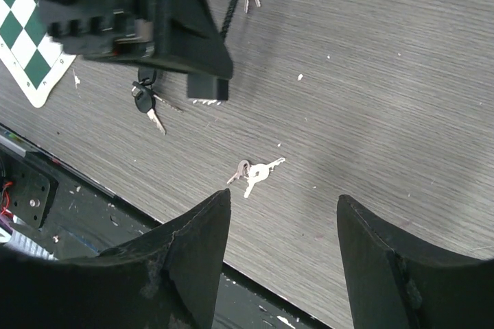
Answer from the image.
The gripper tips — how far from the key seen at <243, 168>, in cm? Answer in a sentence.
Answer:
Distance from the claw tips to the key seen at <243, 168> is estimated at 13.6 cm.
